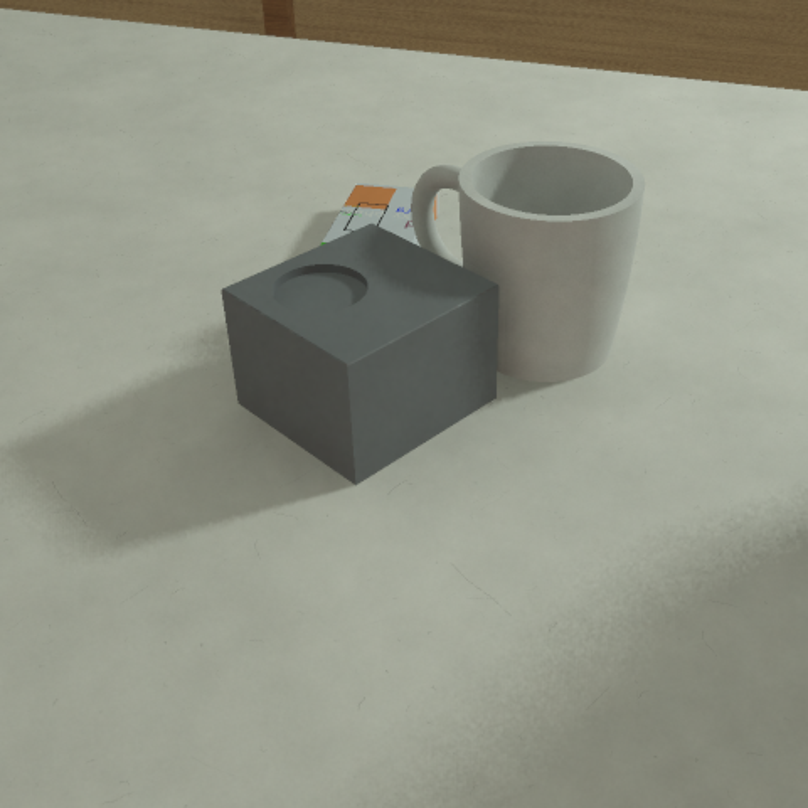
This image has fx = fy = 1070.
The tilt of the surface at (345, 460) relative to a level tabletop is 90 deg.
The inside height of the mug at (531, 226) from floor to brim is 7.1 centimeters.
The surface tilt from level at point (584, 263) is 87 deg.
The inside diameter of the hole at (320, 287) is 3.6 centimeters.
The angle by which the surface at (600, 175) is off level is 89 deg.
